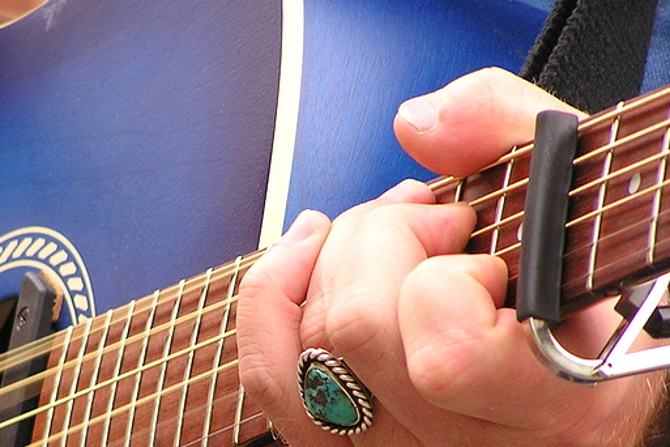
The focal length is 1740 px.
<question>Tell me the distance from the viewpoint to the turquoise ring. Use millimetres. Just the number.</question>
<answer>374</answer>
<question>Hey, which is nearer the camera, the fretboard @ (137, 400) or point (555, 290)?</question>
<answer>point (555, 290)</answer>
<question>the depth at point (388, 374) in millimetres? Just the number.</question>
<answer>364</answer>
<question>Looking at this photo, what's the depth of point (135, 9) in millimetres? Just the number.</question>
<answer>506</answer>
<question>Please report the distance between the lens and point (95, 60). Use millimetres. Just the number.</question>
<answer>514</answer>
